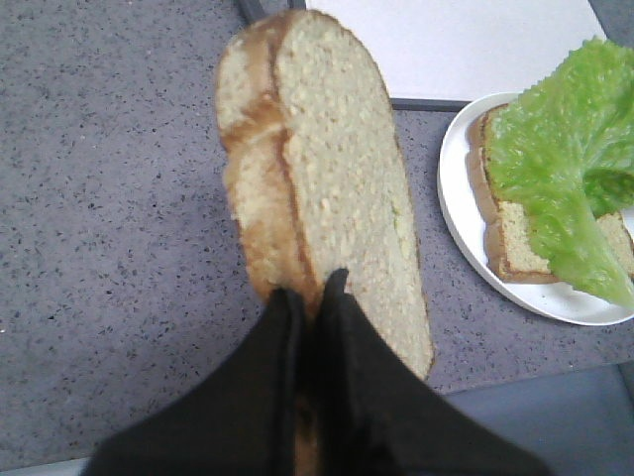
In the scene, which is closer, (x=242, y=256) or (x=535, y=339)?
(x=242, y=256)

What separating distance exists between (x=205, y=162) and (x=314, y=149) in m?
0.195

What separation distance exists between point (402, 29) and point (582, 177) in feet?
0.604

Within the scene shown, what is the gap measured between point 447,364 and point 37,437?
218 millimetres

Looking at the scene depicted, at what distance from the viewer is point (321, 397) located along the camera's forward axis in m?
0.108

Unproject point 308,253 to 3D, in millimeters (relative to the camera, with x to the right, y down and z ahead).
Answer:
(-2, 9, 117)

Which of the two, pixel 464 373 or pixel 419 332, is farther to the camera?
pixel 464 373

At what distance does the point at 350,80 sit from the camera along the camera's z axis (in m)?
0.152

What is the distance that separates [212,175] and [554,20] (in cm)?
36.5

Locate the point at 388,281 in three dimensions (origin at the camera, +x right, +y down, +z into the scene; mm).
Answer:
(24, 22, 161)

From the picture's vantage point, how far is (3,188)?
26.8 centimetres

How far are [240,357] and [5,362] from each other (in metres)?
0.205

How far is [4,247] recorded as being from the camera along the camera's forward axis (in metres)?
0.256

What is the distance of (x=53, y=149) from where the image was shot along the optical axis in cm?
28.5

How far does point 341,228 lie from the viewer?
13.4cm

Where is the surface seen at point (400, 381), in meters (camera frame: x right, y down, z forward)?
(0.014, 0.027, 0.081)

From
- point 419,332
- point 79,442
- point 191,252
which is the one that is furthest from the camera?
point 191,252

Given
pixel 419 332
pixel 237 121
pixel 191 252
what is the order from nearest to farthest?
pixel 237 121
pixel 419 332
pixel 191 252

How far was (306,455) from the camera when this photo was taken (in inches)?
4.36

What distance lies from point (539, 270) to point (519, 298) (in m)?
0.025

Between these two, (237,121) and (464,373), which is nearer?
(237,121)

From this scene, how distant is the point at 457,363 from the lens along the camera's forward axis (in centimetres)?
29.5

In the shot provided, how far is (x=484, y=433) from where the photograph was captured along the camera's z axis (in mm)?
66
